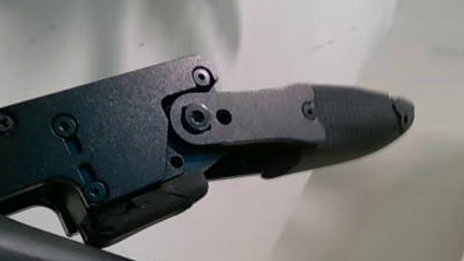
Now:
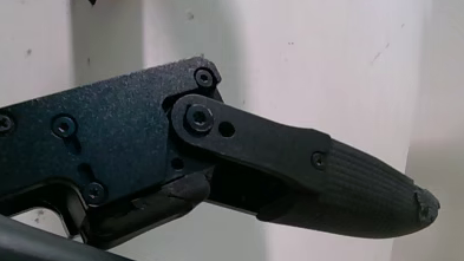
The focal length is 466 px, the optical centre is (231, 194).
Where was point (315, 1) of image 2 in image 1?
out of view
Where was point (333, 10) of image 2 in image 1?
out of view
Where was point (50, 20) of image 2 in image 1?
out of view
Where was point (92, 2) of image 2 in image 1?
out of view
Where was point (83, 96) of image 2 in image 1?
on the gripper
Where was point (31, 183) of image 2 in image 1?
on the gripper
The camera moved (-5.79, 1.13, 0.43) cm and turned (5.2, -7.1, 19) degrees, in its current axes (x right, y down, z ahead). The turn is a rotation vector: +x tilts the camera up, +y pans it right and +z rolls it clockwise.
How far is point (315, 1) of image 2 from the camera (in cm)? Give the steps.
Same point in image 1: out of view, so can't triangulate
Depth by eye: about 44.0 cm
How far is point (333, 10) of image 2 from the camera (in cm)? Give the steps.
Same point in image 1: out of view, so can't triangulate
Depth by eye: about 47.0 cm
